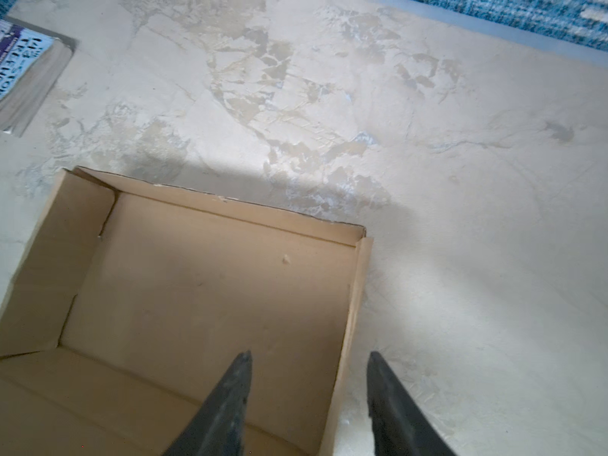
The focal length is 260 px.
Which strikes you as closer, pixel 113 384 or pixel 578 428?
pixel 578 428

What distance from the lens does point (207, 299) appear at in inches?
9.51

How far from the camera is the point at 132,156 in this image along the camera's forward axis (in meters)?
0.29

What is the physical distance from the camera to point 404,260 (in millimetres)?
215

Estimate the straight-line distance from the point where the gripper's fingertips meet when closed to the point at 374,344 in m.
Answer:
0.13

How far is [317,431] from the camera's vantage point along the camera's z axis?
0.20 meters

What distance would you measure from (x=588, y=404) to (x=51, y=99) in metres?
0.61

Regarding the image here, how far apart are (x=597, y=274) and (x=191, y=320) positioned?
0.33m

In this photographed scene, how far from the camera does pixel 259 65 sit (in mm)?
287

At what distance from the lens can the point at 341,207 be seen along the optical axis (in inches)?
9.25

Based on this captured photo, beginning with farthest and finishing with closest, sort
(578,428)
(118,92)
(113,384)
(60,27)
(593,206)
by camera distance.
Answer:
(60,27) → (118,92) → (113,384) → (593,206) → (578,428)

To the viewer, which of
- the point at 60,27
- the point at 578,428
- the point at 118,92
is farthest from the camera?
the point at 60,27

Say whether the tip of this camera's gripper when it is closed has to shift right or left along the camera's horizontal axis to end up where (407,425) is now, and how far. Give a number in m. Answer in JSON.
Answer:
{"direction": "right", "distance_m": 0.025}

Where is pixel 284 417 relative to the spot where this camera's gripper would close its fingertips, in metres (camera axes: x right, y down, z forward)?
(-0.016, 0.094, 0.114)

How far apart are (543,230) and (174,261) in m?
0.33

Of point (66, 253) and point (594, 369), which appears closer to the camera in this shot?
point (594, 369)

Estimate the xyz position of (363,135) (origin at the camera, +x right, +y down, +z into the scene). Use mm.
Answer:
(57, -83, 246)

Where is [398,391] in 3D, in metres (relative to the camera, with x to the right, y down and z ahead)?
(0.027, 0.044, 0.074)

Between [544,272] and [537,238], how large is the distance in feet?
0.08

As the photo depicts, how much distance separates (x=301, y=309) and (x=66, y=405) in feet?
0.59

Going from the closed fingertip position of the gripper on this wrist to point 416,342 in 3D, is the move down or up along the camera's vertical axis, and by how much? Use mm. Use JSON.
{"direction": "down", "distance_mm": 35}

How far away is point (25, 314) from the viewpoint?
232mm

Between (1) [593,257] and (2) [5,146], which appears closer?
(1) [593,257]

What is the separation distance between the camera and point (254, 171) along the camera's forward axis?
0.854ft

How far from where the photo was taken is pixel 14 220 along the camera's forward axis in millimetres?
309

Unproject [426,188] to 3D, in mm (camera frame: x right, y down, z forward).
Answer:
(109, -33, 224)

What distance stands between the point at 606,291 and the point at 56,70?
618 millimetres
